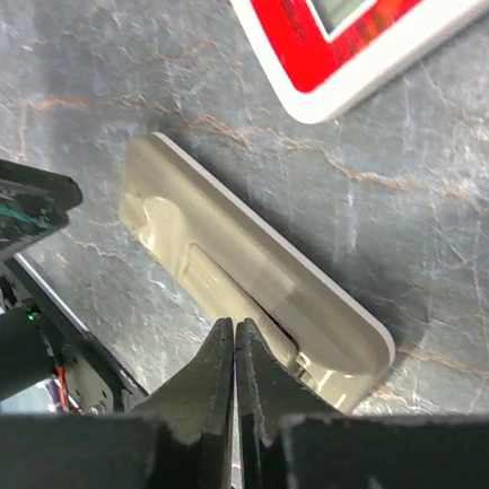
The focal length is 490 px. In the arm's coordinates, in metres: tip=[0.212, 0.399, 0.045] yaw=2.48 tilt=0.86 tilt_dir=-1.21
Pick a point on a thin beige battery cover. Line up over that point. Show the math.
Thin beige battery cover: pixel (237, 265)
Where the gripper would land: (272, 306)
Gap right in the image ≈ -0.017 m
Gap up in the image ≈ 0.009 m
Image right, in the arm's axes = (cos(yaw), sin(yaw)) = (cos(2.48), sin(2.48)) = (-0.789, 0.614)
Image up, in the arm's axes = (-sin(yaw), cos(yaw)) = (-0.614, -0.789)
Move = gap right × image right + gap up × image up = -0.017 × (-0.789, 0.614) + 0.009 × (-0.614, -0.789) = (0.008, -0.018) m
New position = tip + move = (0.212, 0.399) + (0.008, -0.018) = (0.220, 0.381) m
Length of the move = √(0.008² + (-0.018)²) = 0.01970 m
Lined up to begin with (within 0.02 m)? 0.01970 < 0.02, so yes
